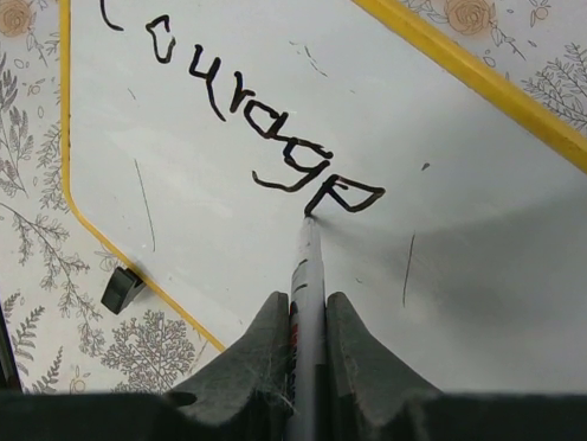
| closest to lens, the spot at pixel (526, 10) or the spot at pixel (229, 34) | spot at pixel (229, 34) |
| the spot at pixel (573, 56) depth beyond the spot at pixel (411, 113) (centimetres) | 16.0 |
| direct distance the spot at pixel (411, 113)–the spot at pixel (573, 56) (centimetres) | 22.1 |
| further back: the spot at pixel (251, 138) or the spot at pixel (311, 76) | spot at pixel (251, 138) |
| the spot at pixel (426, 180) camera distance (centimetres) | 15.7 |
